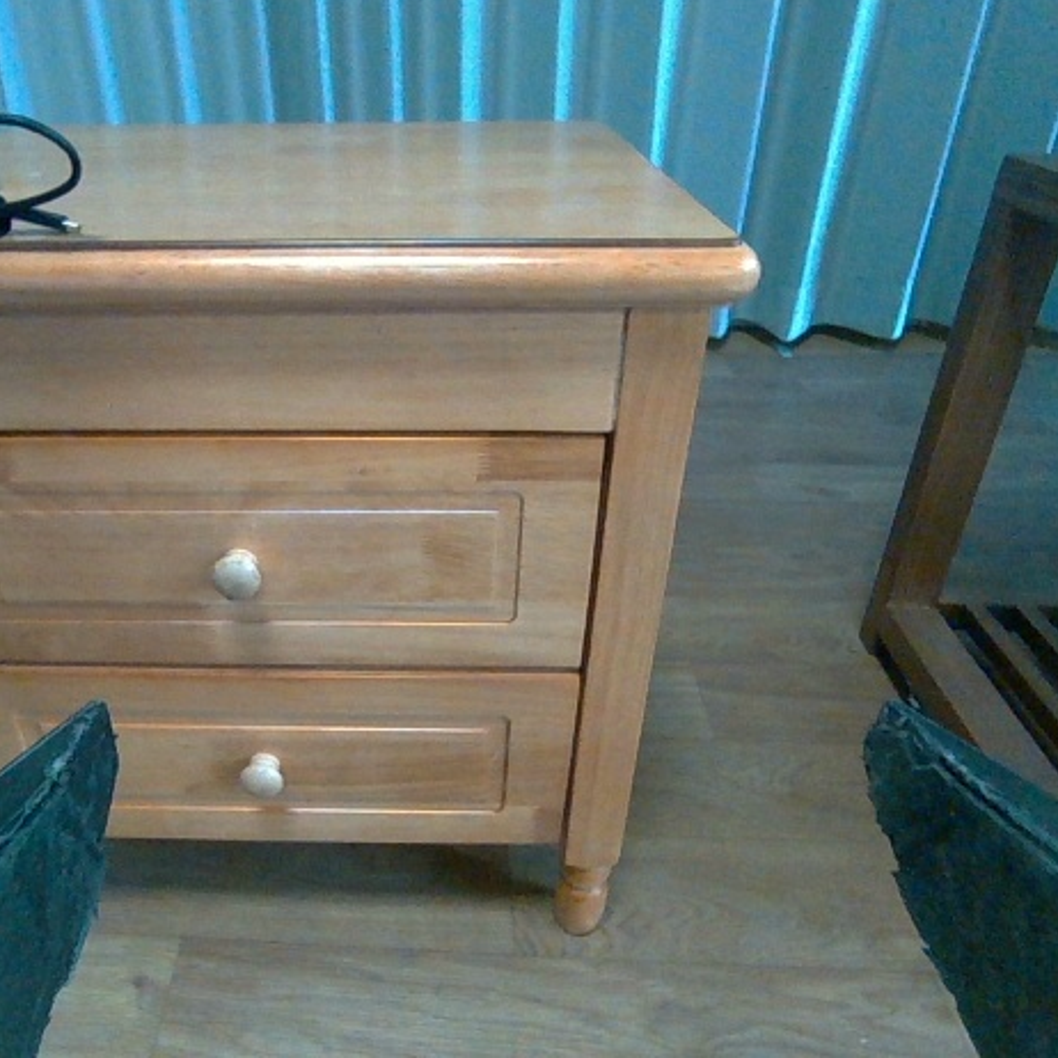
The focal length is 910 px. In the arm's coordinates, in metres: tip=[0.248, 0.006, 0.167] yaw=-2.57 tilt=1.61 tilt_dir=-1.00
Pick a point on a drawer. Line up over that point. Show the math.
Drawer: at (436, 553)
Going straight down, the gripper lands: below the image
Offset right in the image ≈ 0.003 m
Offset up in the image ≈ 0.332 m
Image right, in the arm's axes = (cos(yaw), sin(yaw)) = (cos(-2.57), sin(-2.57)) = (-0.841, -0.541)
Image up, in the arm's axes = (-sin(yaw), cos(yaw)) = (0.541, -0.841)
Move = offset right × image right + offset up × image up = 0.003 × (-0.841, -0.541) + 0.332 × (0.541, -0.841) = (0.177, -0.281) m
Target = tip + move = (0.248, 0.006) + (0.177, -0.281) = (0.425, -0.275) m
Length of the move = √(0.177² + (-0.281)²) = 0.332 m
Lined up before the move (within 0.02 m)? 0.332 ≥ 0.02, so no
